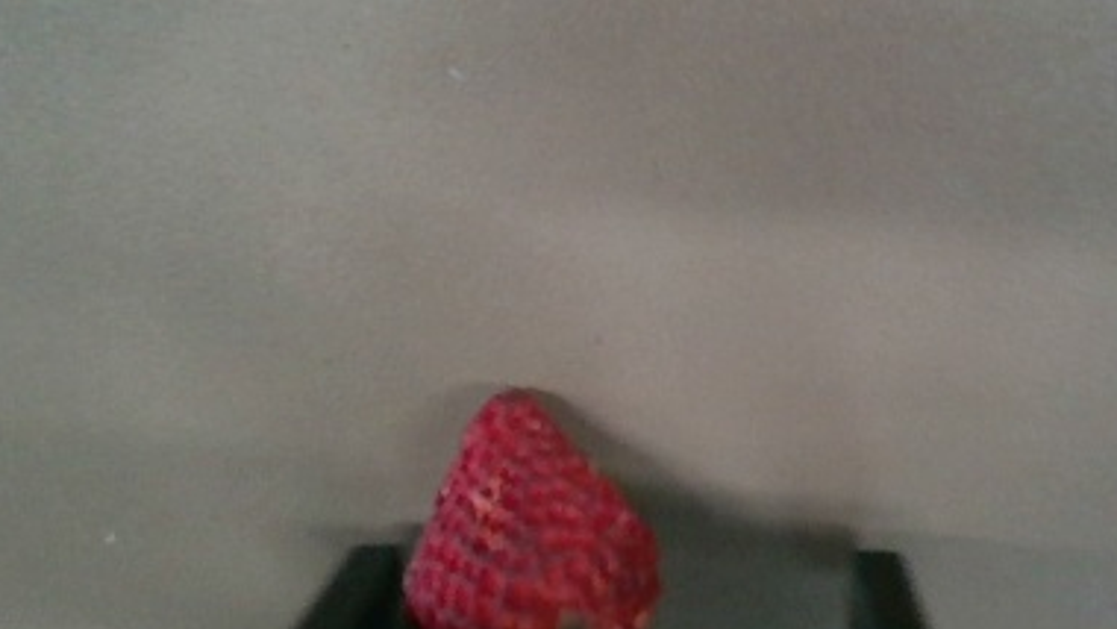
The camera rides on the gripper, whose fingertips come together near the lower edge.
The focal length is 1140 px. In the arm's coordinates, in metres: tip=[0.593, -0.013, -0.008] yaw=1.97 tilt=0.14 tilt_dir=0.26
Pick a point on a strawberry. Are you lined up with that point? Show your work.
Strawberry: pixel (530, 583)
Going straight down, the gripper lands at: (635, 603)
Offset right in the image: about -0.009 m
Offset up in the image: about 0.022 m
Image right, in the arm's axes = (cos(yaw), sin(yaw)) = (cos(1.97), sin(1.97)) = (-0.389, 0.921)
Image up, in the arm's axes = (-sin(yaw), cos(yaw)) = (-0.921, -0.389)
Move = offset right * image right + offset up * image up = -0.009 * (-0.389, 0.921) + 0.022 * (-0.921, -0.389) = (-0.017, -0.017) m
New position = tip + move = (0.593, -0.013) + (-0.017, -0.017) = (0.576, -0.030) m
Length of the move = sqrt((-0.017)^2 + (-0.017)^2) = 0.024 m
Lined up (within 0.02 m)? 0.024 >= 0.02, so no
